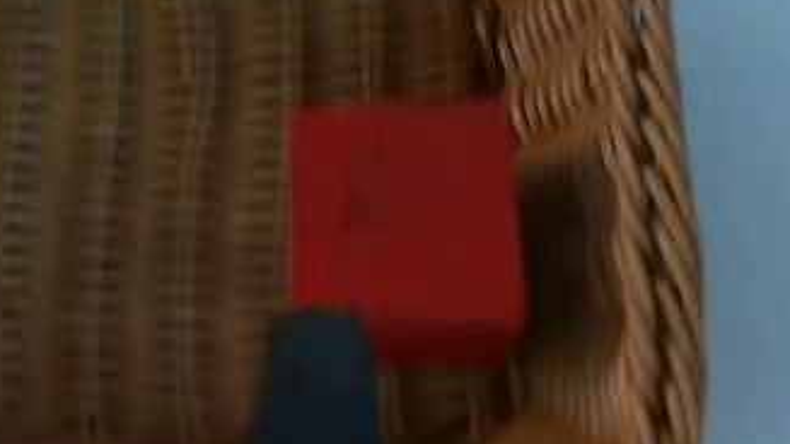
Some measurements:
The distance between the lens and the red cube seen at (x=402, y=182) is 31.8 cm.
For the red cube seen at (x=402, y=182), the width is 4.8 cm.
